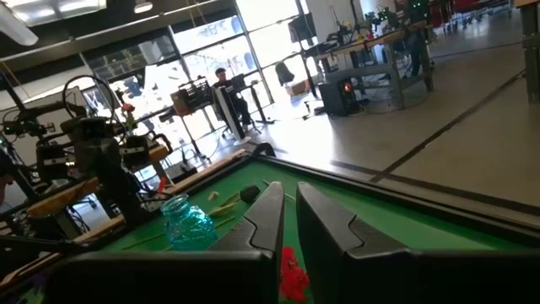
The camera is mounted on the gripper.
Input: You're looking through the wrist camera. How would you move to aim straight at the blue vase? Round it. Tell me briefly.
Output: Just 13 cm to the left and 20 cm down.
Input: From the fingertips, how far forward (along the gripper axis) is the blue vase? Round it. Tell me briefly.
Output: 24 cm along the approach axis.
